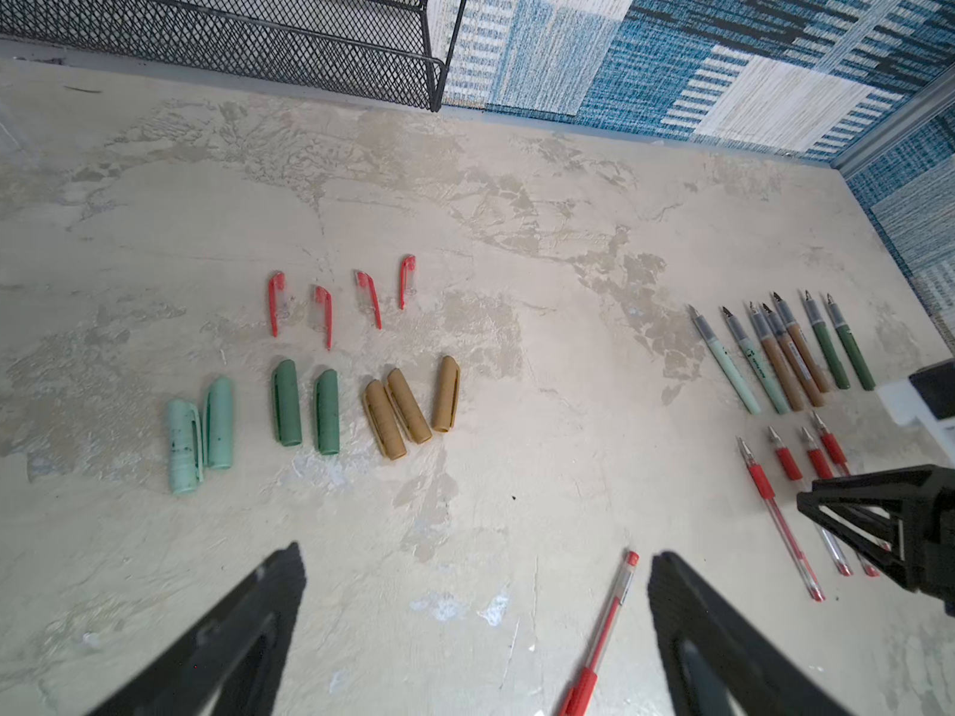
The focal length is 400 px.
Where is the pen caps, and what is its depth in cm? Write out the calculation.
Position in the image: (327, 413)
Edge pixels: (326, 370), (328, 455)
Span in pixels = sqrt((328 - 326)^2 + (455 - 370)^2) = 85 px
Physical span ≈ 5.8 cm
Depth = focal length * physical span / span in pixels = 400 * 5.8 / 85 = 27.3 cm
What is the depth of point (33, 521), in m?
0.231
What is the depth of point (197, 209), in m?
0.332
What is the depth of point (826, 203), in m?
0.643
